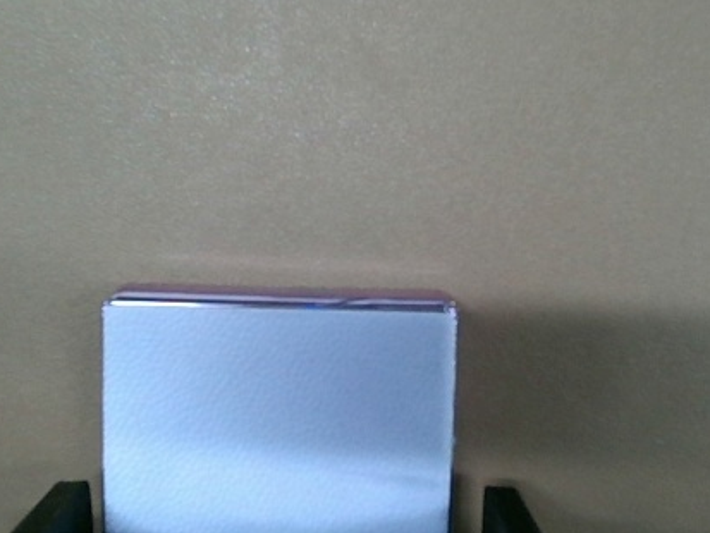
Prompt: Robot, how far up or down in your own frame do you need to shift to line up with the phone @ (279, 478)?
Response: 1.6 cm up

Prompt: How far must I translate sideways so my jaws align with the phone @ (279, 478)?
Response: 0.2 cm to the left

